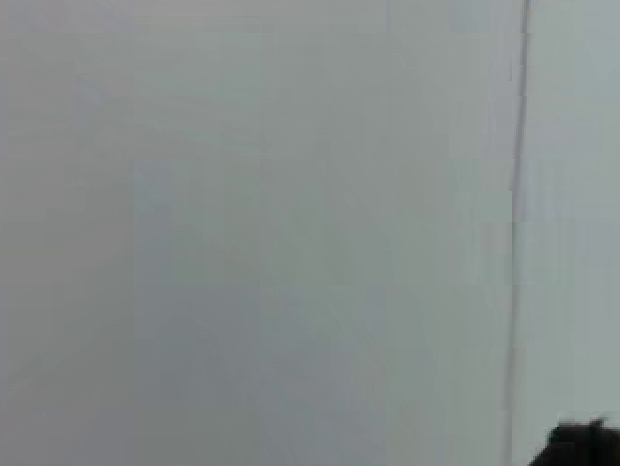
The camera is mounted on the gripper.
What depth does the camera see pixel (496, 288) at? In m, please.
0.646 metres

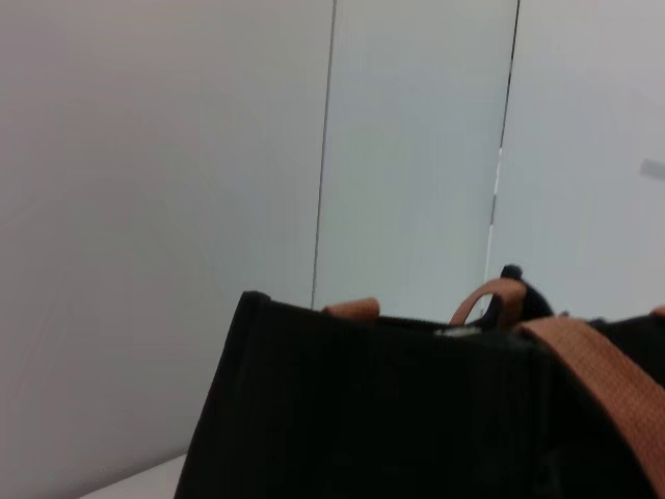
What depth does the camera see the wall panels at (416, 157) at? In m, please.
0.766 metres

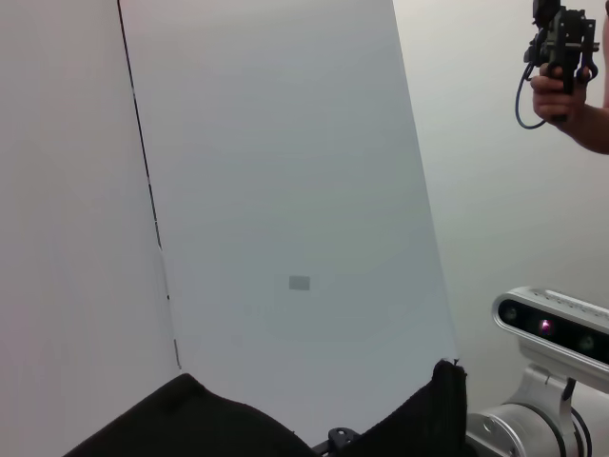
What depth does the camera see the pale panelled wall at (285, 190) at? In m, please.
0.899 metres

